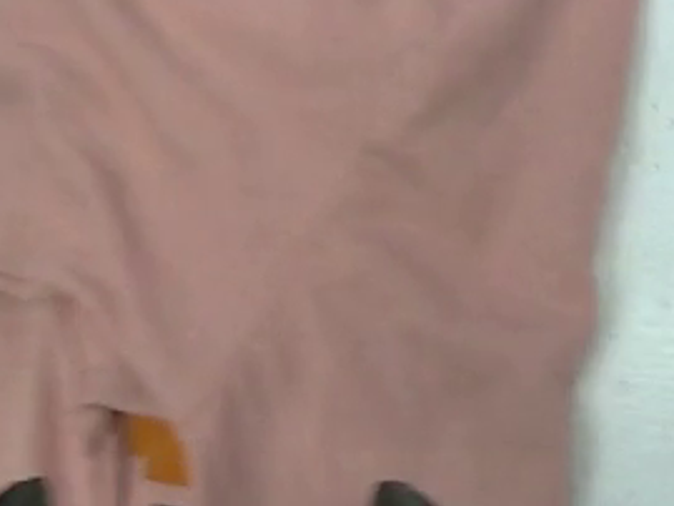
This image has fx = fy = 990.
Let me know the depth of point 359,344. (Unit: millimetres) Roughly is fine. about 292 millimetres
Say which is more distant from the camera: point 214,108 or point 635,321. point 214,108
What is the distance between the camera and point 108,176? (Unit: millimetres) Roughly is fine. about 336 millimetres
